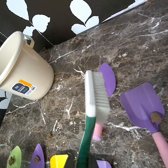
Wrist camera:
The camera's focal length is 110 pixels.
For alignment with the cream bucket at (26, 71), how should the TCP move sideways and vertically in the tool frame? Answer: 175 mm left / 0 mm up
What's the forward offset of the cream bucket at (26, 71) from the fingertips along the tool axis? Answer: 287 mm
